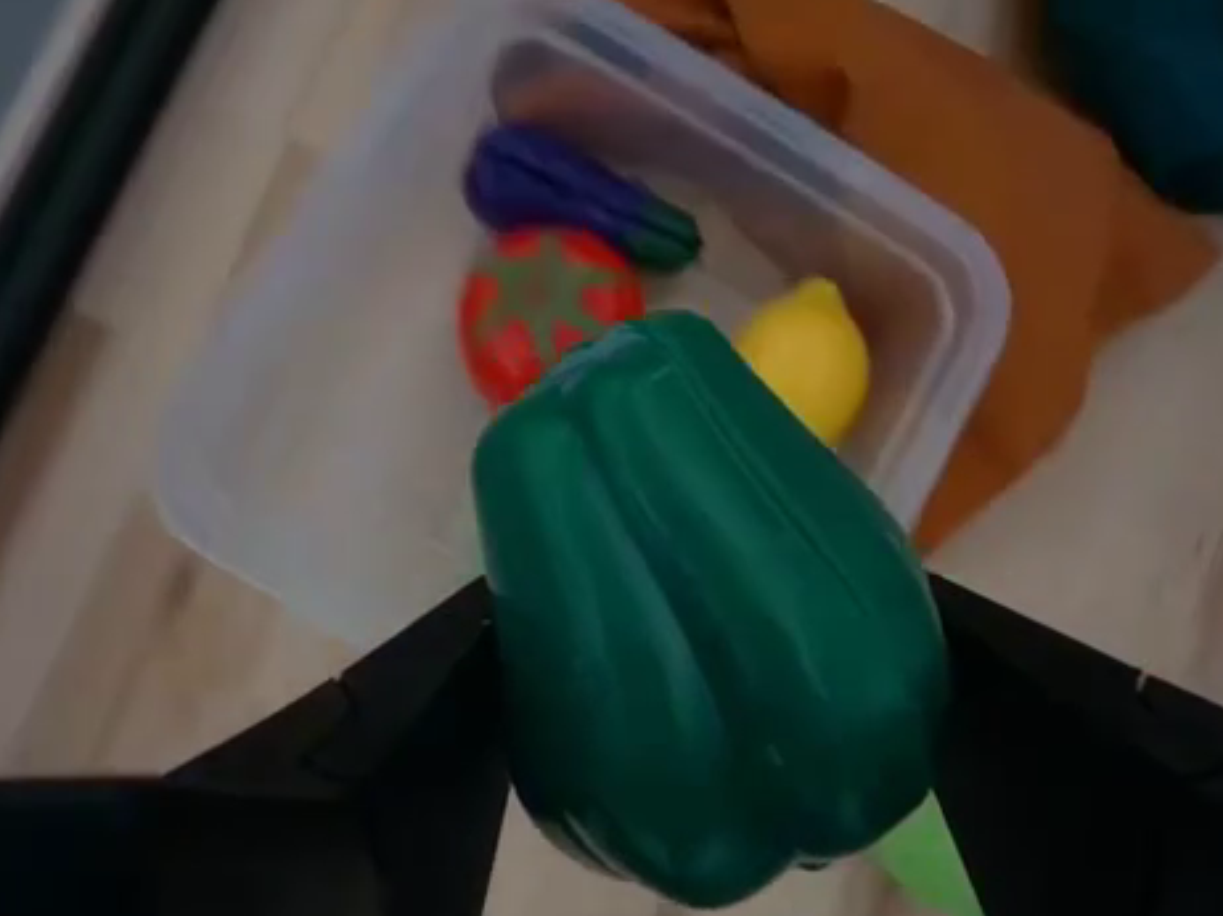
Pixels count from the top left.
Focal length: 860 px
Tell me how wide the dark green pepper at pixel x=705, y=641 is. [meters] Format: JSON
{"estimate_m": 0.039}

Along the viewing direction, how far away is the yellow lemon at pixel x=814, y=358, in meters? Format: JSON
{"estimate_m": 0.241}

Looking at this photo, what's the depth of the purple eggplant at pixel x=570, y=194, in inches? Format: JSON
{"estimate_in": 9.7}

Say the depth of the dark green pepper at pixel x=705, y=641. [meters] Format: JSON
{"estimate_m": 0.070}

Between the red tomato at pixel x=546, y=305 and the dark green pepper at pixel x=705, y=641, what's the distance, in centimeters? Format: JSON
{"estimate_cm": 16.7}

